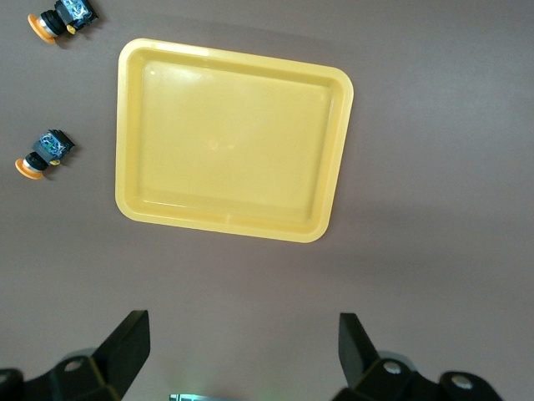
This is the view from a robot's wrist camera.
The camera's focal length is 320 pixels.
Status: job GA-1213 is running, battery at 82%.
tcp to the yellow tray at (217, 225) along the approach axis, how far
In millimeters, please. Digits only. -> 348
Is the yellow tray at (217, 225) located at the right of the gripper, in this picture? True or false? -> false
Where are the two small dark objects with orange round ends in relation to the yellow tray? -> They are next to the yellow tray, on its left side.
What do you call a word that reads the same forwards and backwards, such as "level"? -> A word that reads the same in both directions is called a palindrome.
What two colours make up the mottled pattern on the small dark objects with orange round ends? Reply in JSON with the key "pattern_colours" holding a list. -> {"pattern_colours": ["blue", "white"]}
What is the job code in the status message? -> The job code is GA-1213.
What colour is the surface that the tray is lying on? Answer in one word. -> Grey
